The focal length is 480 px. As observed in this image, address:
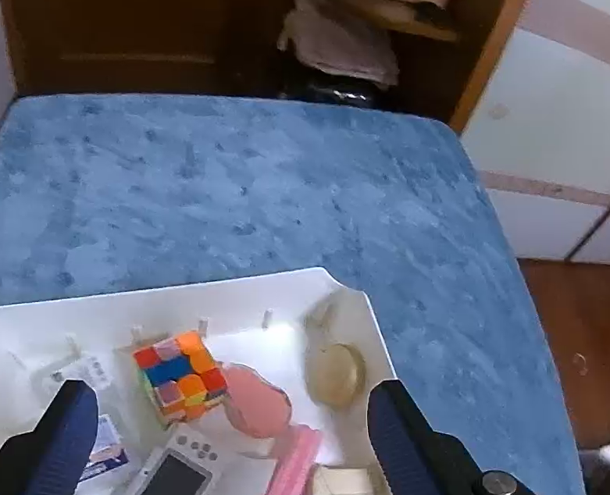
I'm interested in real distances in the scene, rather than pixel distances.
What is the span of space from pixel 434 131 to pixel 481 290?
0.28 meters

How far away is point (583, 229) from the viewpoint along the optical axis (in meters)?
1.47

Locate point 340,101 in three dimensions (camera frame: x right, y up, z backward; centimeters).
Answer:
(10.0, 38.6, -123.4)

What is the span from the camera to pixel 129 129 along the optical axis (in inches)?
22.65

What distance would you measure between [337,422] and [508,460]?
7.35 inches

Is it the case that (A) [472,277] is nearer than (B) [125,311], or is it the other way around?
(B) [125,311]

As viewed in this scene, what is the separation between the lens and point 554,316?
1470 mm

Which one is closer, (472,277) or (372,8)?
(472,277)

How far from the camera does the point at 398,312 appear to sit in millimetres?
498

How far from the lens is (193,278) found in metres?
0.47

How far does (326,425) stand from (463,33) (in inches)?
34.59

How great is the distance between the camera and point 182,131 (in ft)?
1.94

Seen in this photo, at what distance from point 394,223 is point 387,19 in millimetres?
538

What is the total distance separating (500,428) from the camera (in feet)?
1.44

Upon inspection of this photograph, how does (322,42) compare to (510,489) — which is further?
(322,42)

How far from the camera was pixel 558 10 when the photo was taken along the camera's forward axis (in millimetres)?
816

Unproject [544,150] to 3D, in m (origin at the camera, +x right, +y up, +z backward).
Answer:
(0.648, 0.258, -1.155)
